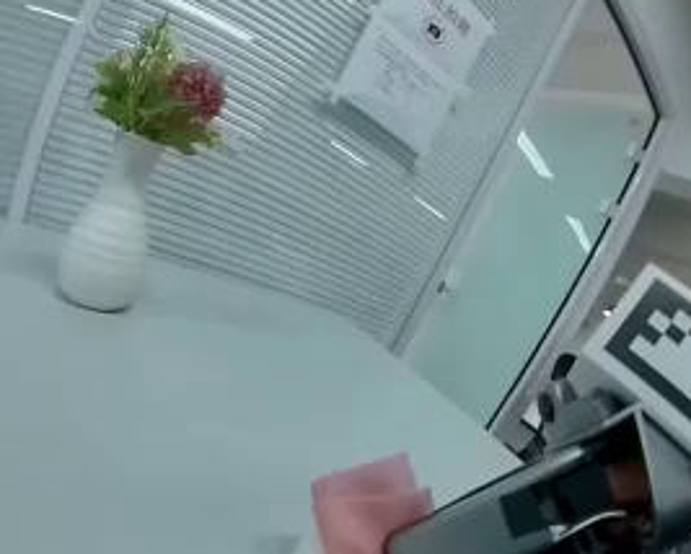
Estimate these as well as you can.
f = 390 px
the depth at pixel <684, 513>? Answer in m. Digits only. 0.102
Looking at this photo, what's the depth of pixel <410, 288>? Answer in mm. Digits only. 1282
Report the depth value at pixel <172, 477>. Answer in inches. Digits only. 8.6
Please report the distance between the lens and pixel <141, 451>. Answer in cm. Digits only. 22.9
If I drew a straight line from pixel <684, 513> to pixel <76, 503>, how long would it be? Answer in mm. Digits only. 292
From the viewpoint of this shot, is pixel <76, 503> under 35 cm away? Yep.
